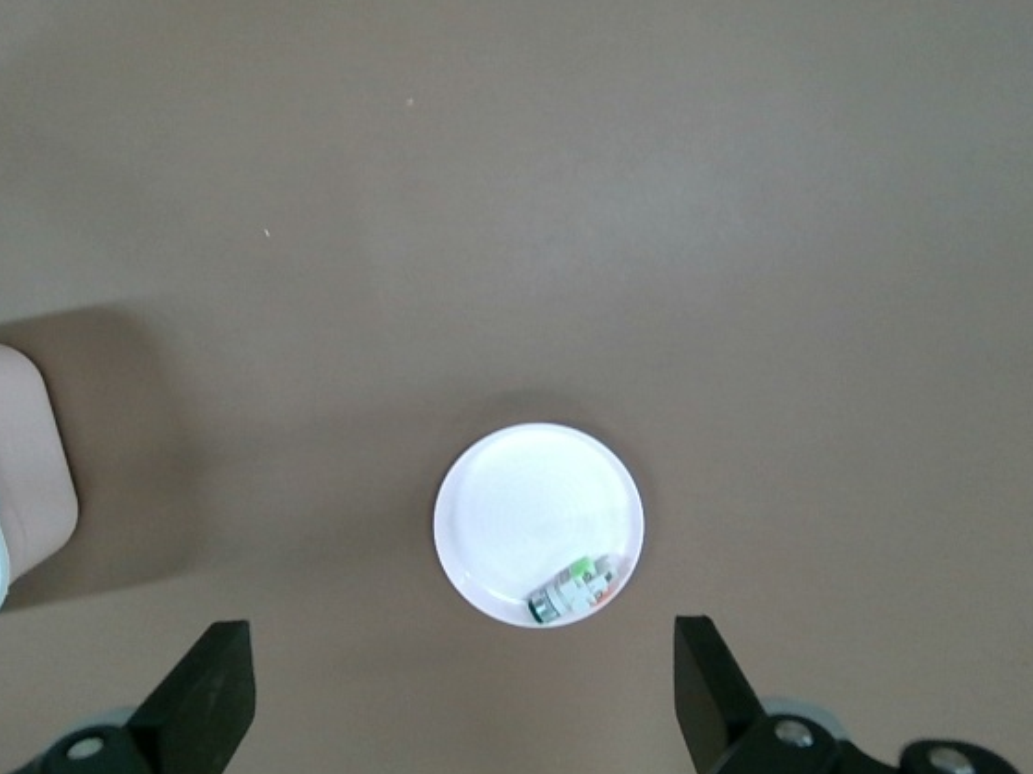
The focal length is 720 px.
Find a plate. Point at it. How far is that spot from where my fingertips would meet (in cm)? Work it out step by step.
Where the fingertips would meet: pixel (463, 632), depth ≈ 16.4 cm
Plate: pixel (536, 497), depth ≈ 63.5 cm
Forward = object depth - fingertip depth = 63.5 - 16.4 = 47.1 cm
Right of the fingertips ≈ 3.4 cm
Down from the fingertips ≈ 5.1 cm
Total distance = √(forward² + right² + down²) = √(47.1² + 3.4² + 5.1²) = 47.5 cm
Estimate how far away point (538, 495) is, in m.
0.635
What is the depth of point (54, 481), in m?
0.606
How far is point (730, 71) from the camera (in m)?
0.599
